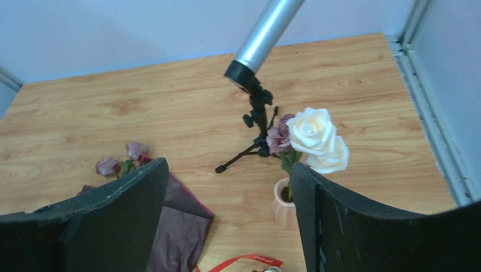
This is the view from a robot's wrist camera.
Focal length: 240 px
If you had to nudge the small cream rose at column 313, row 130 into the gripper's reach, which direction, left or right, in the camera frame would you nudge it?
1) left
2) right
=> 1) left
Left or right: which direction should I push the small cream rose at column 313, row 130 to close its gap with the photo's centre line?
1) right
2) left
=> 2) left
In a y-up frame laid over the photo, is the y component of the offset vector from the vase at column 283, row 208 toward the small cream rose at column 313, row 130 negative or positive?
1) negative
2) positive
=> 2) positive
During a right-to-left gripper sweep in the camera's view, is the vase at column 283, row 208 reached after or before the gripper's present spot?
1) before
2) after
=> 1) before
